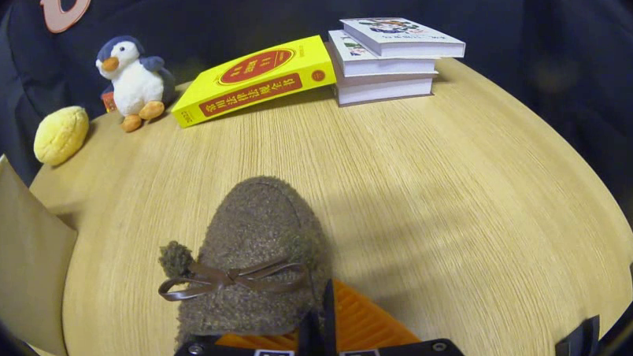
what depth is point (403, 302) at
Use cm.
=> Its depth is about 16.3 cm.
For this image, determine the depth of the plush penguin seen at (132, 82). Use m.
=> 0.379 m from the camera.
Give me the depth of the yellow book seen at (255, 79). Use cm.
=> 34.6 cm.
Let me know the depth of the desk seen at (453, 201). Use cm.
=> The desk seen at (453, 201) sits about 22.1 cm away.
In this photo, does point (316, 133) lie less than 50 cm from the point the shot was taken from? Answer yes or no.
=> yes
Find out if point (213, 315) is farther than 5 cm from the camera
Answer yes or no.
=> yes
